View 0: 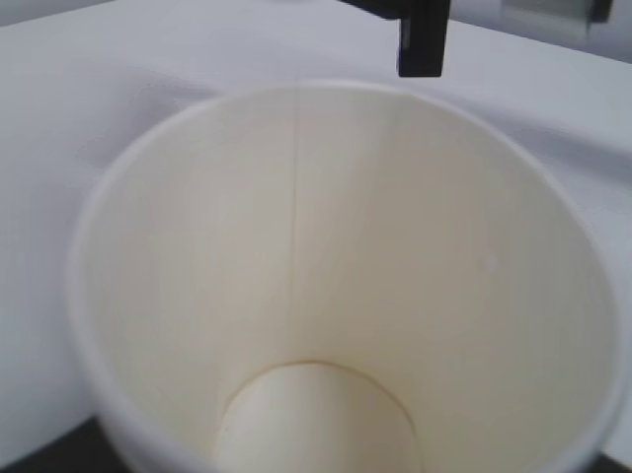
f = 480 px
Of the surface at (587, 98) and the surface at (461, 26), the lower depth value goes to the surface at (587, 98).
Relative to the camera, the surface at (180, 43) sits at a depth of 0.41 m.
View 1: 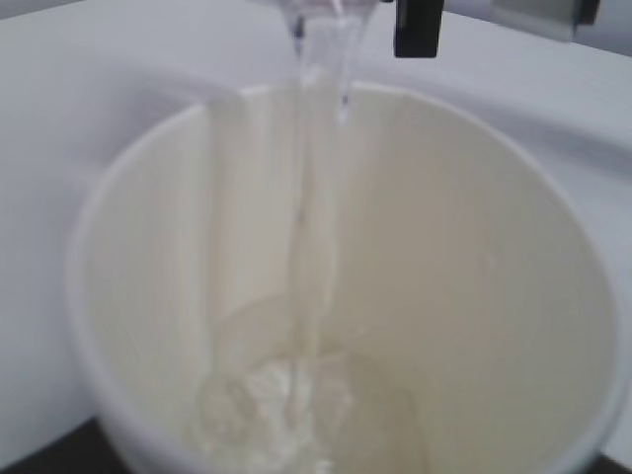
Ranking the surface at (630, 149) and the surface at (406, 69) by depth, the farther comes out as the surface at (406, 69).
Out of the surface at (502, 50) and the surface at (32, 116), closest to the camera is the surface at (32, 116).
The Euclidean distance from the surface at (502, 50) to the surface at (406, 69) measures 0.13 m.
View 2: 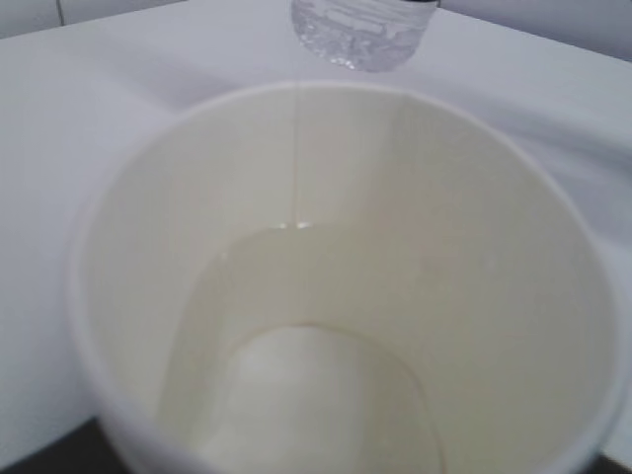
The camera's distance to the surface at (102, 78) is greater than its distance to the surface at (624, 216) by 0.07 m.
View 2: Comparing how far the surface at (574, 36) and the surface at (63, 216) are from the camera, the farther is the surface at (574, 36).
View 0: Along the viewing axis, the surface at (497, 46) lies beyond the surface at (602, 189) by 0.22 m.
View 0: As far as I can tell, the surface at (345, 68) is 0.41 m from the camera.
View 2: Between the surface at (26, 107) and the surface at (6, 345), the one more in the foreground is the surface at (6, 345).
